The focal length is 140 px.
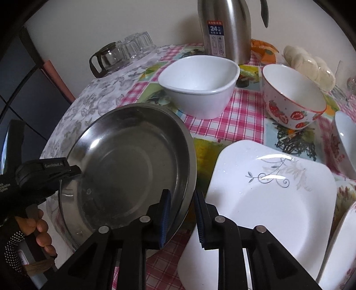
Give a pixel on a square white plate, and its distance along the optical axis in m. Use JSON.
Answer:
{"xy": [263, 212], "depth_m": 0.119}

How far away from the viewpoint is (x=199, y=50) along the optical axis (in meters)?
0.33

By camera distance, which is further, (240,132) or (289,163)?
(240,132)

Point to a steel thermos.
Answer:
(224, 29)

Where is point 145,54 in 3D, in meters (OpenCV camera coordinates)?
(-0.127, -0.368, 0.376)

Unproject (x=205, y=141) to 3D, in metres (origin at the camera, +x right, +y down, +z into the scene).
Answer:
(0.034, -0.022, 0.182)

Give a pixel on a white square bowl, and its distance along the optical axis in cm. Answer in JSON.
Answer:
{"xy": [200, 84], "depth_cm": 22.4}

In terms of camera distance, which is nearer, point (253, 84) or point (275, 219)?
point (275, 219)

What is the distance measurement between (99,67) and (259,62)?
55.4 centimetres

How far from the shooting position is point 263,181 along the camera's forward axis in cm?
12.9

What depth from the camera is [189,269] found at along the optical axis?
0.326 ft

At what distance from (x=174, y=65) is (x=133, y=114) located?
0.341 ft

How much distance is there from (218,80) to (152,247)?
24.3cm

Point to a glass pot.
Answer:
(106, 58)

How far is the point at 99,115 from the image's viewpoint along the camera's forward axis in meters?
0.28

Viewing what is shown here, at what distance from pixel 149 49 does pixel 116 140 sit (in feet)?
1.34

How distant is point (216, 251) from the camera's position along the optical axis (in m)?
0.11

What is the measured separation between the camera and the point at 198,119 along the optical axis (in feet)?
0.66

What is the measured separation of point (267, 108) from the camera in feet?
0.55

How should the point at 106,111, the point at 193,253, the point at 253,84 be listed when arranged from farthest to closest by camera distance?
1. the point at 106,111
2. the point at 253,84
3. the point at 193,253

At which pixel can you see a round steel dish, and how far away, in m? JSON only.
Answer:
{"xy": [124, 165], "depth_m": 0.186}

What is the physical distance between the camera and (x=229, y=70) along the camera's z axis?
170mm

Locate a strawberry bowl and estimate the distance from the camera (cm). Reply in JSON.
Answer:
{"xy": [291, 100], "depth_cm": 10.9}
